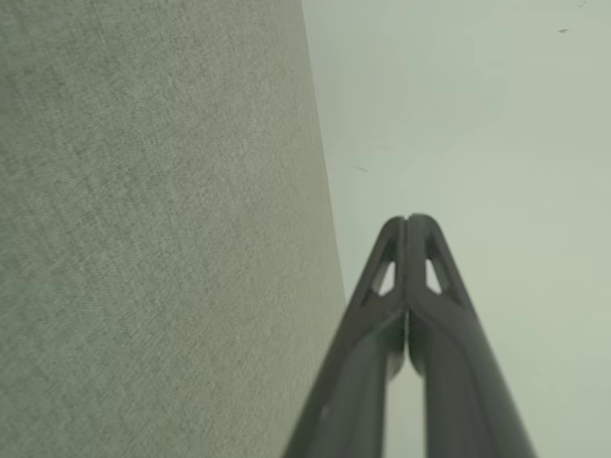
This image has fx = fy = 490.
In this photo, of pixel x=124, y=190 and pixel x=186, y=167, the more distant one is pixel x=186, y=167.
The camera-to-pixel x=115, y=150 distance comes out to 8 inches.
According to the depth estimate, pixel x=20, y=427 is 7 inches from the camera.
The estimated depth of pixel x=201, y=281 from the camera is 10 inches.
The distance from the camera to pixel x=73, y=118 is 7 inches.
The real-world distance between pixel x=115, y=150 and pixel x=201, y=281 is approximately 3 inches.
